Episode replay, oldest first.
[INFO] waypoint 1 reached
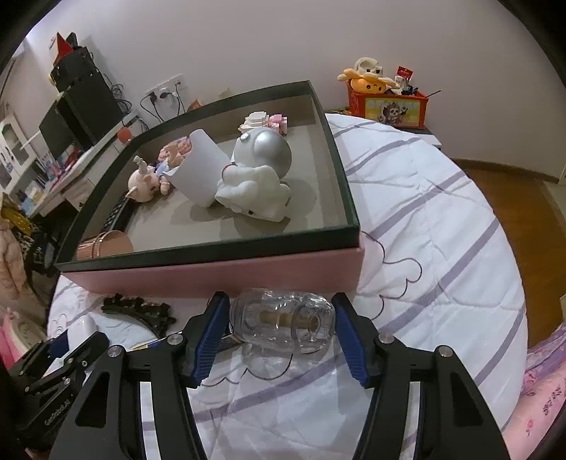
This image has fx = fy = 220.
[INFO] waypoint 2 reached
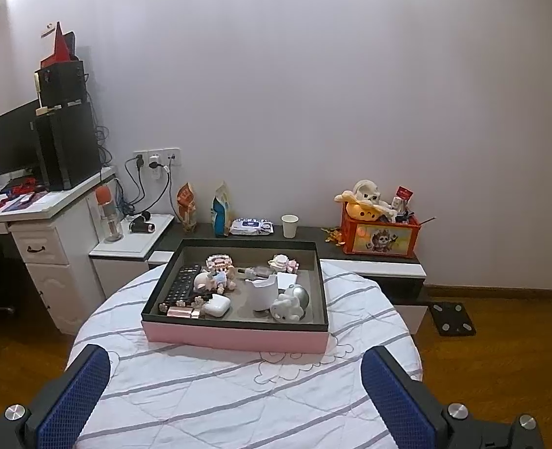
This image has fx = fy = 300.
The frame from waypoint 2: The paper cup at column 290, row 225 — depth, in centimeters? 133.9
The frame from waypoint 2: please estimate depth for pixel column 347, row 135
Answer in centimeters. 128.7
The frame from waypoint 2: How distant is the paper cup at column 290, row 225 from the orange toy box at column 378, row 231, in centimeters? 38.9
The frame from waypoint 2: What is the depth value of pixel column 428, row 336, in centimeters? 133.2
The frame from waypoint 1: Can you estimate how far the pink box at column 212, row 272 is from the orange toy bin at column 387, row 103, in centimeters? 91.6
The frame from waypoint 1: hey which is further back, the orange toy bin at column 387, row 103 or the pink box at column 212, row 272 orange toy bin
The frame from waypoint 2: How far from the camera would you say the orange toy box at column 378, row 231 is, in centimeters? 120.6
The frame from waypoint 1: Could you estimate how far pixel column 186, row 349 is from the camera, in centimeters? 7.2
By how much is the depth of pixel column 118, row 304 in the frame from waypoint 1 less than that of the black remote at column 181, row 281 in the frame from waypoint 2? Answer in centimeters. 39.1
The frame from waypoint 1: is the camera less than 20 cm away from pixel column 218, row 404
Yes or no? Yes.
